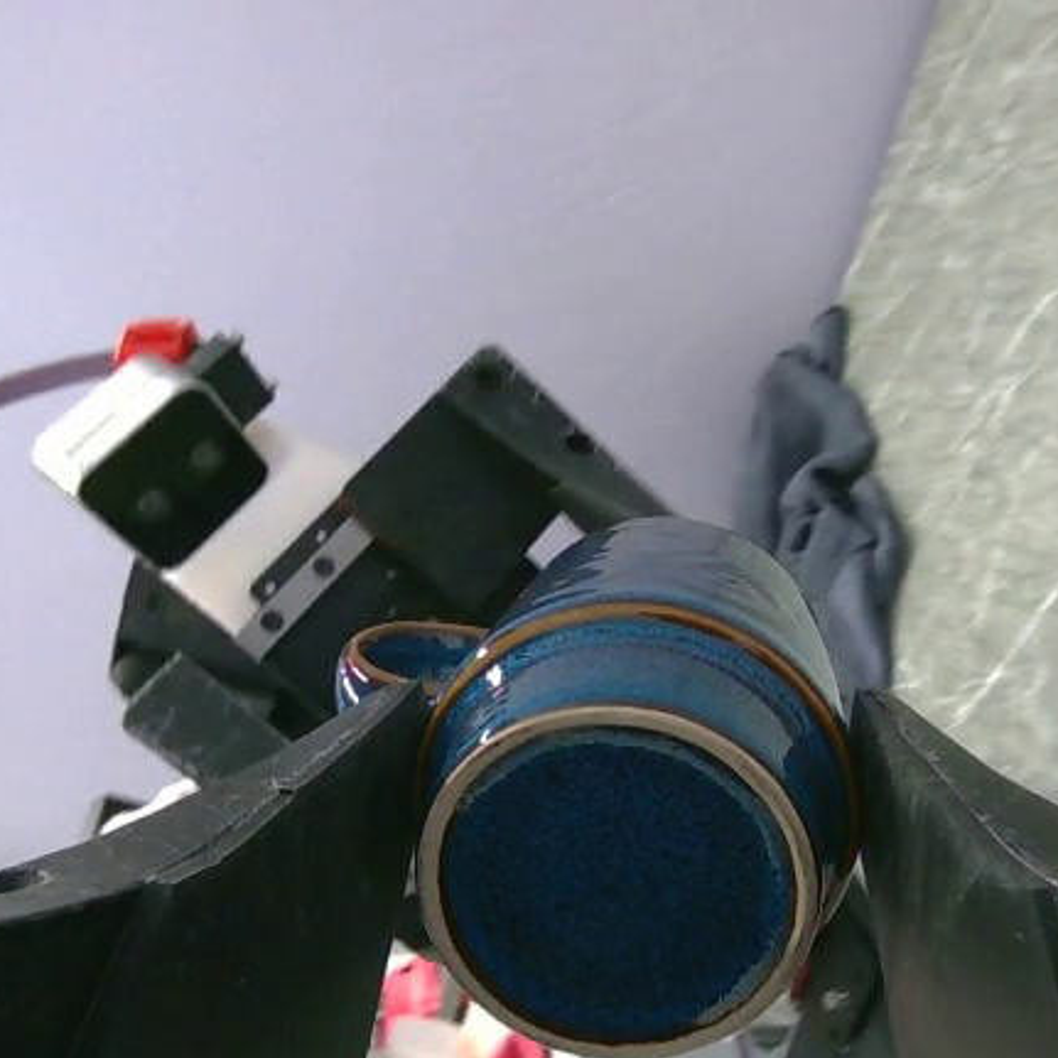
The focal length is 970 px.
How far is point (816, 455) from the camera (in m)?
0.691
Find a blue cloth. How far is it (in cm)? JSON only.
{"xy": [813, 504], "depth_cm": 64.6}
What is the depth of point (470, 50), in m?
0.663
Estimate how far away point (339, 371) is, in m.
0.714
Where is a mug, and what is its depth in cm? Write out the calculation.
Location: (639, 845)
Endpoints: (417, 877), (844, 714)
Apparent span = √((844 − 417)² + (877 − 714)²) = 457 px
Physical span ≈ 5.7 cm
Depth = focal length × physical span ÷ apparent span = 970 × 5.7 ÷ 457 = 12.1 cm
